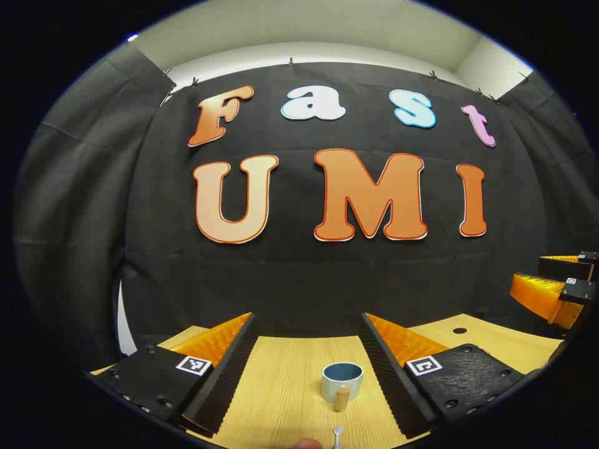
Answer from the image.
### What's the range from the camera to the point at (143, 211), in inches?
Roughly 25.2 in.

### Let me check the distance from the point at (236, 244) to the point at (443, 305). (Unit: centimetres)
Close to 76.5 cm.

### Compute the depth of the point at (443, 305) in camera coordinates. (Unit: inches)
That's 20.1 in.

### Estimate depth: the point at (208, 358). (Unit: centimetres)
7.0 cm from the camera.

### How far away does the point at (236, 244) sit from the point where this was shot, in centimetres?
63.4 cm or so.

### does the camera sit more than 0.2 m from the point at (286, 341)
Yes

